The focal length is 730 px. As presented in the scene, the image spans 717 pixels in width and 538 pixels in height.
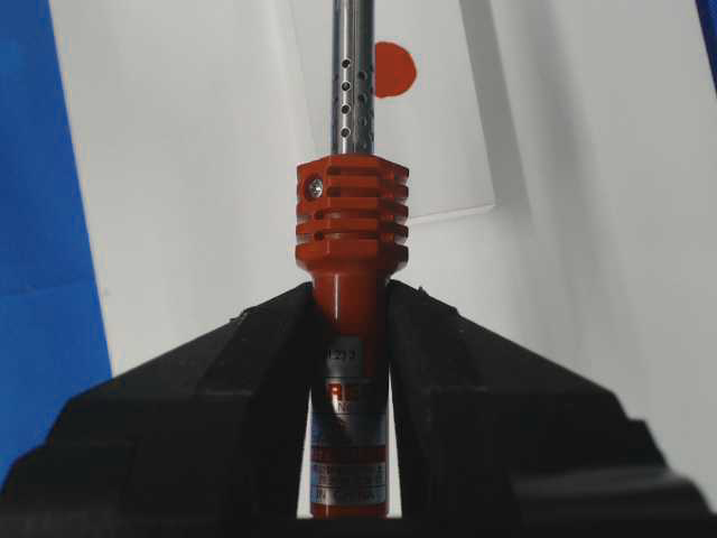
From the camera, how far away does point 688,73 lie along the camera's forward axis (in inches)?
10.13

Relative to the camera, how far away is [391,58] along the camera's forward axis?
0.238 metres

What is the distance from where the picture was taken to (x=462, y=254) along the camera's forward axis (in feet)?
0.839

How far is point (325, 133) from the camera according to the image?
0.238m

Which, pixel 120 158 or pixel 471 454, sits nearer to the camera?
pixel 471 454

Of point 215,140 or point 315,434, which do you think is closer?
point 315,434

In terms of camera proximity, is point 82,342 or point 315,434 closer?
point 315,434

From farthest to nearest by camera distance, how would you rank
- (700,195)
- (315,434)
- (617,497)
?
(700,195), (315,434), (617,497)

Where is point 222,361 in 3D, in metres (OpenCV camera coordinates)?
(-0.018, 0.011, 0.099)

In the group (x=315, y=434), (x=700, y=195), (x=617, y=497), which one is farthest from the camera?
(x=700, y=195)

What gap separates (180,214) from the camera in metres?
0.263

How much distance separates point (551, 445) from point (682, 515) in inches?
0.55

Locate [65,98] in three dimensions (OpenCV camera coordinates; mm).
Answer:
(-106, -67, 269)

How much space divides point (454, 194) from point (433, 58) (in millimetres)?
46

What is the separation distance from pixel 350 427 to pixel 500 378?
0.199 ft

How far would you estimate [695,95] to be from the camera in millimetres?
256

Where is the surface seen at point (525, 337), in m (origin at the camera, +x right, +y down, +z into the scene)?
(0.060, 0.020, 0.252)

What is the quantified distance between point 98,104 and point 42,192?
0.038 metres

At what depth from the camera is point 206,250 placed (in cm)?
26.1

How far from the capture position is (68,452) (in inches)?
2.86

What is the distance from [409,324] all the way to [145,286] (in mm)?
167

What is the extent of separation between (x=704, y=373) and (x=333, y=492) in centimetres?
16.2

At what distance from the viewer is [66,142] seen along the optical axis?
0.885 feet
